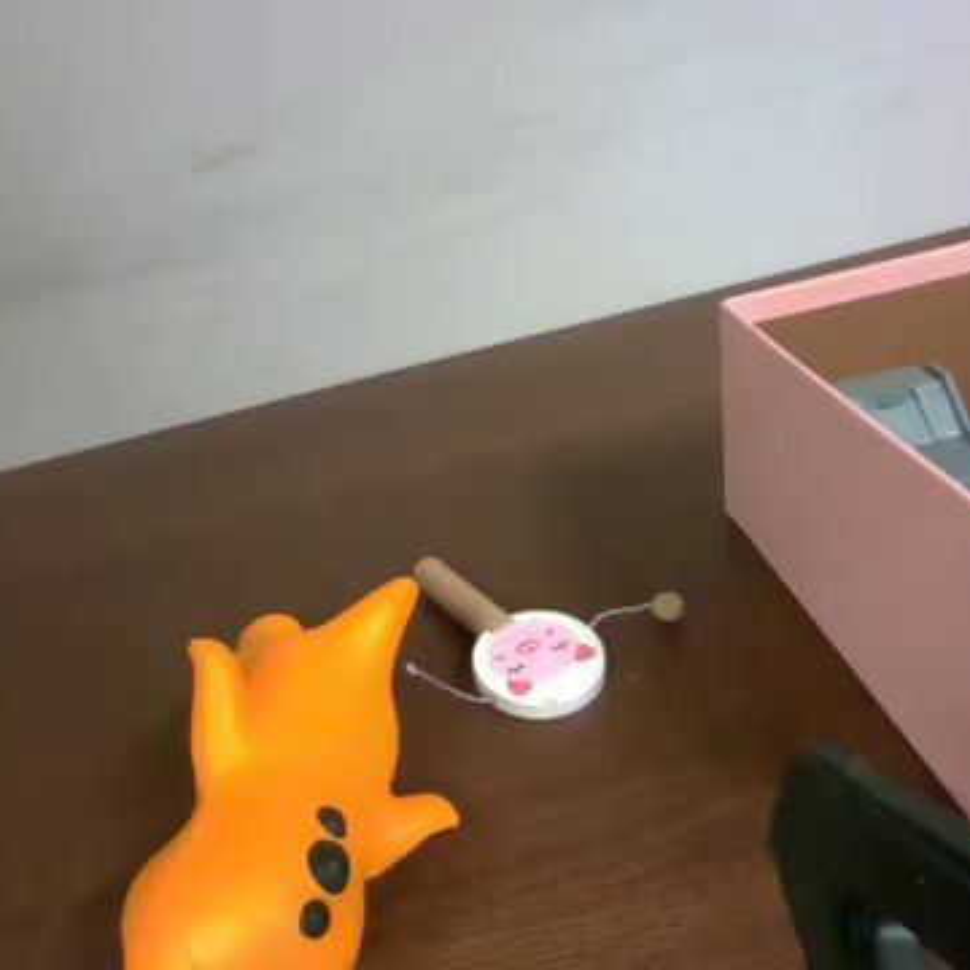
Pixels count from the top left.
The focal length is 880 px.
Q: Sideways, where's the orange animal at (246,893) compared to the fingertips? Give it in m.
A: left by 0.029 meters
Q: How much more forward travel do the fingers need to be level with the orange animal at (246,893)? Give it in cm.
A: 7.6 centimeters
